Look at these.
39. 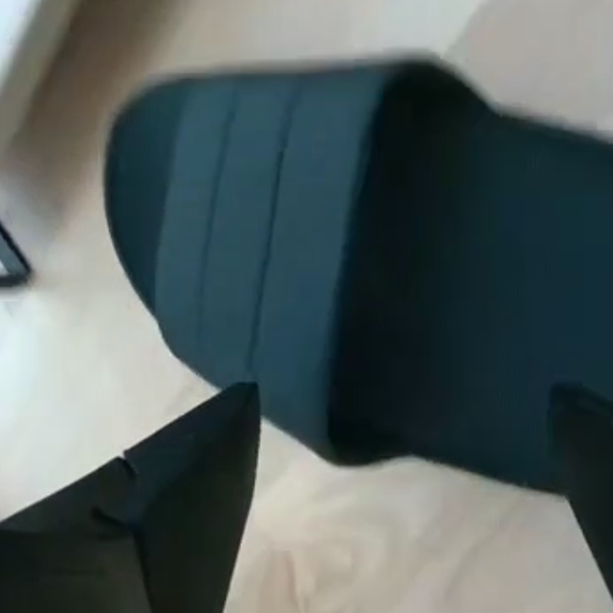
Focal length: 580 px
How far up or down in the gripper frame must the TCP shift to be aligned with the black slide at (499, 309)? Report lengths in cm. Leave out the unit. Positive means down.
-0.7

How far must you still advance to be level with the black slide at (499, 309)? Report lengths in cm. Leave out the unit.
4.1

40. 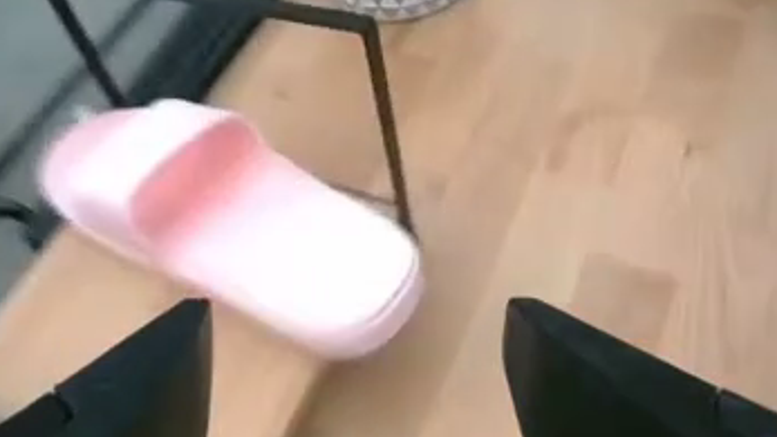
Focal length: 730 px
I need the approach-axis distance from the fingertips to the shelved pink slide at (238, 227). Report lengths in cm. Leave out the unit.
26.9

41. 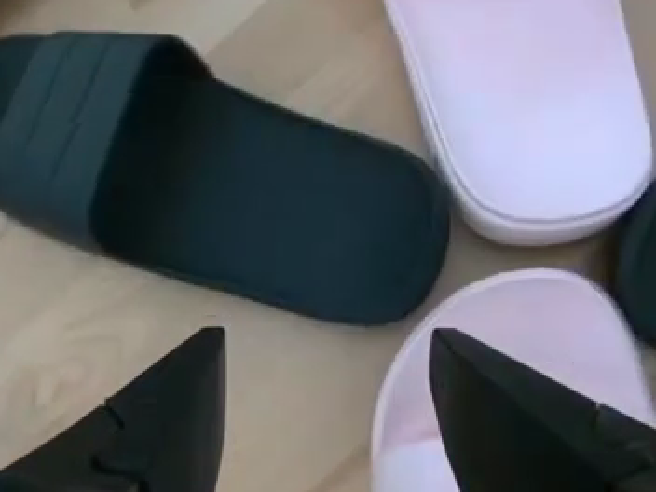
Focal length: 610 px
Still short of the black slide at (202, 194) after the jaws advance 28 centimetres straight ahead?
nope

